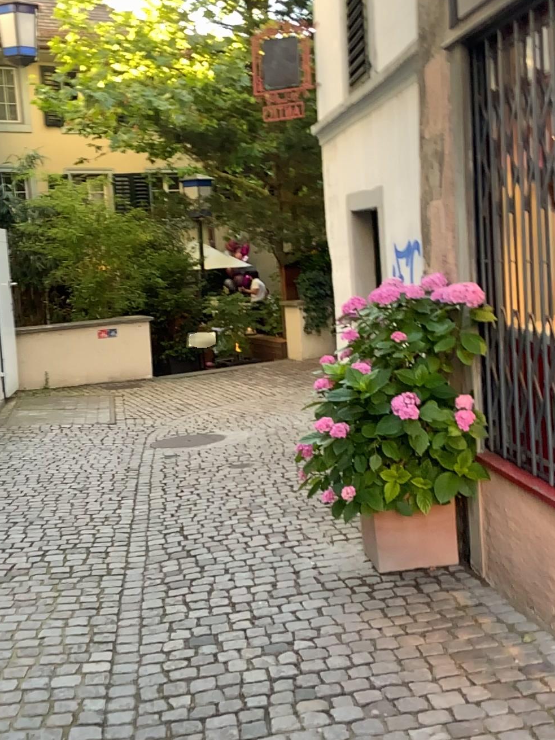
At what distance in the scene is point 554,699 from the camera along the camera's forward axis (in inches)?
108

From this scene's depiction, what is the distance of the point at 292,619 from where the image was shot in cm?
361

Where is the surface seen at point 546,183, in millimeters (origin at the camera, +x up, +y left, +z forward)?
(643, -926, 3062)

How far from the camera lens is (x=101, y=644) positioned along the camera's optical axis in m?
3.52

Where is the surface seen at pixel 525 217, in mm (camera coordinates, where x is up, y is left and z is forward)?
(560, -906, 3263)

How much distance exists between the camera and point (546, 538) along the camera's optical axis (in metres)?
3.26

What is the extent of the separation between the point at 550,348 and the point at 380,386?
857 mm

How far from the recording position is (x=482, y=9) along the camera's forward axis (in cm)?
318

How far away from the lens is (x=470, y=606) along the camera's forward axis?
3.55 m

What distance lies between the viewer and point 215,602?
388 cm

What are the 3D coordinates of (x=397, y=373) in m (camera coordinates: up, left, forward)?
(-0.01, -0.52, 3.86)

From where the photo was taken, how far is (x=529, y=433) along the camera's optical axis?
3411mm

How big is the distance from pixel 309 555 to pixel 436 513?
738 mm

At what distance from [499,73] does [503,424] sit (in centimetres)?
138

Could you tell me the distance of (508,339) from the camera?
3.52 metres
